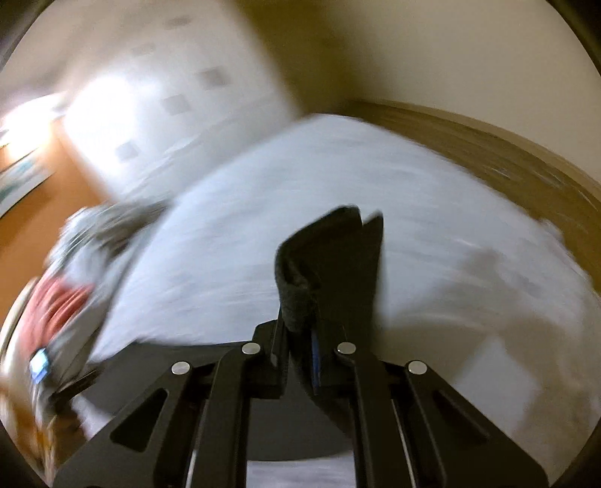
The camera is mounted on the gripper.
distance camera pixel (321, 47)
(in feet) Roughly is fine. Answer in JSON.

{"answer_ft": 9}

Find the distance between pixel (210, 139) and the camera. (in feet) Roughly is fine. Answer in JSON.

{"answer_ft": 7}

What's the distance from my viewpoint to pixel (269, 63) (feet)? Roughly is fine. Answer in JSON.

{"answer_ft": 7}

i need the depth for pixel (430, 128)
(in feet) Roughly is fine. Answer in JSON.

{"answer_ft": 5}

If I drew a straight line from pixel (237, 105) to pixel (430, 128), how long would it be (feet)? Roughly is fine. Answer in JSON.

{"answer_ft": 6}

